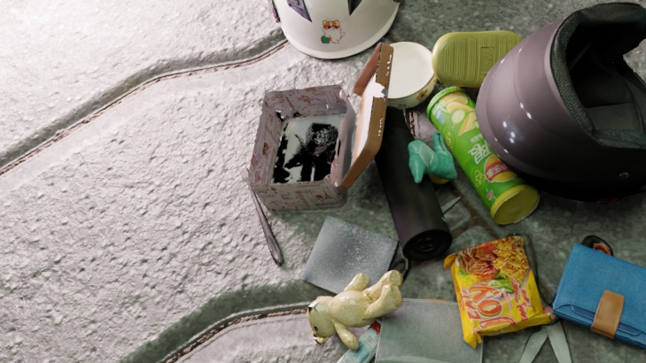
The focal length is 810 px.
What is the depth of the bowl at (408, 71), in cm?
124.8
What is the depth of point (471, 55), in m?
1.152
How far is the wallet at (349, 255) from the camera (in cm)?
109.7
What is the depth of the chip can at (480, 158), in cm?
114.3
